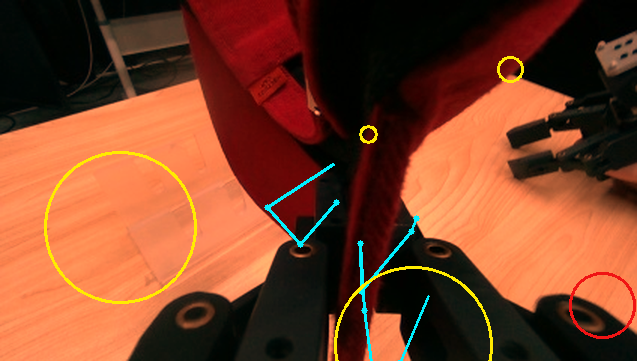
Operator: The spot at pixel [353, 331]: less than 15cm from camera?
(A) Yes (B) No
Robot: A
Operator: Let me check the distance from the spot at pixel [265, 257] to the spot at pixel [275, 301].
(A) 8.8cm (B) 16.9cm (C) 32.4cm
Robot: C
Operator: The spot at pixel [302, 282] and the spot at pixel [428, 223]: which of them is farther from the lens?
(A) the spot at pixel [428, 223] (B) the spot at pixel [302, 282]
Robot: A
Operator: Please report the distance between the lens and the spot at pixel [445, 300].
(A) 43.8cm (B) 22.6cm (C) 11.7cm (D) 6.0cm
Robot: D
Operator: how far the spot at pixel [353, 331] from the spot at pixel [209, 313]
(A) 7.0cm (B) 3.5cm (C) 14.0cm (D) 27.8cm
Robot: B
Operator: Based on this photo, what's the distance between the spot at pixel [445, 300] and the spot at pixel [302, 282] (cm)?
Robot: 2.7cm
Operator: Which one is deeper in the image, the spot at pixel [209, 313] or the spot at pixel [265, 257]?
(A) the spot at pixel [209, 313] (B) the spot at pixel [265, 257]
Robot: B
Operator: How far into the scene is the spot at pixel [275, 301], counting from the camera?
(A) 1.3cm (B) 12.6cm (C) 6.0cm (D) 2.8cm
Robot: C
